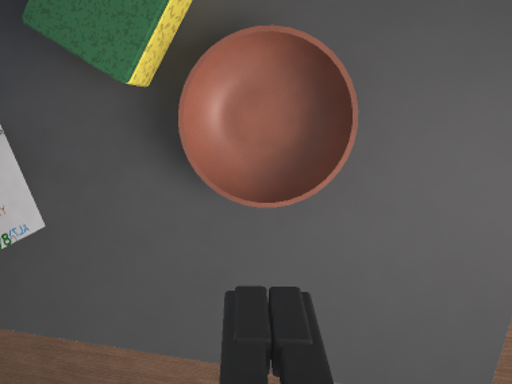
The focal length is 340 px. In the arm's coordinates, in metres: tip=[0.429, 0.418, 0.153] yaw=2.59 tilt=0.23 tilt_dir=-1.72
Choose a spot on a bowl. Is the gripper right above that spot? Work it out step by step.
Bowl: pixel (268, 116)
Going straight down, the gripper lands at: (269, 204)
Gap right in the picture ≈ -0.003 m
Gap up in the picture ≈ 0.058 m
Picture right, in the arm's axes = (cos(yaw), sin(yaw)) = (cos(2.59), sin(2.59)) = (-0.852, 0.524)
Picture up, in the arm's axes = (-sin(yaw), cos(yaw)) = (-0.524, -0.852)
Move = gap right · picture right + gap up · picture up = -0.003 · (-0.852, 0.524) + 0.058 · (-0.524, -0.852) = (-0.028, -0.051) m
Target = tip + move = (0.429, 0.418) + (-0.028, -0.051) = (0.401, 0.367) m
Length of the move = √((-0.028)² + (-0.051)²) = 0.058 m
Lined up (within 0.02 m)? 0.058 ≥ 0.02, so no
